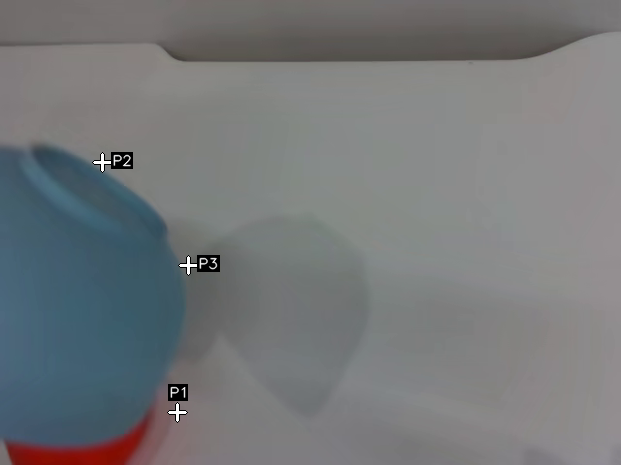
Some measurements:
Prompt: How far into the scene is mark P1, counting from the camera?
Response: 380 millimeters

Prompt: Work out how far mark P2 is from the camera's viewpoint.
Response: 517 millimeters

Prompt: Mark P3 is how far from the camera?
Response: 436 millimeters

